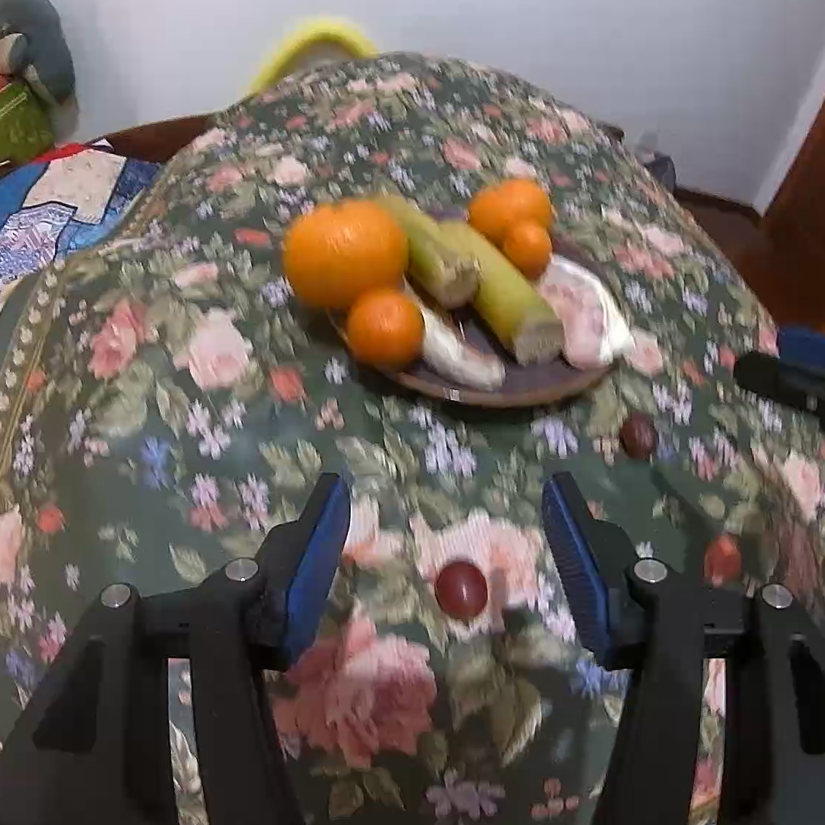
Quick one: depth of the brown plate at pixel (534,384)?
(a) 238 mm
(b) 147 mm
a
How wide does the small orange at pixel (384,322) measure?
(a) 322 mm
(b) 156 mm
(c) 36 mm
(d) 75 mm
c
Range to the small orange at pixel (384,322)?
(a) 414 mm
(b) 202 mm
b
